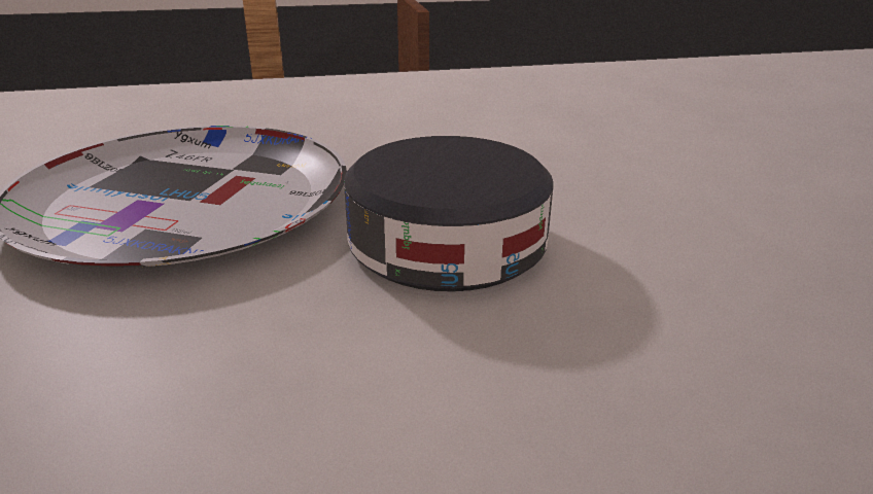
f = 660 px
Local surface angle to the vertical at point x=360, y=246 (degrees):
0
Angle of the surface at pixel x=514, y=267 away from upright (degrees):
0
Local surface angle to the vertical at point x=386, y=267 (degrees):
0
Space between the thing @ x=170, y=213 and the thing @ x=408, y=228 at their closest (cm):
1.1
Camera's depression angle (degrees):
29
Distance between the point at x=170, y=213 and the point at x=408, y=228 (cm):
12.9
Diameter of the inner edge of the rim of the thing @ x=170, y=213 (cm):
15.2
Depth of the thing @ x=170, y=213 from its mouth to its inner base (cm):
1.0
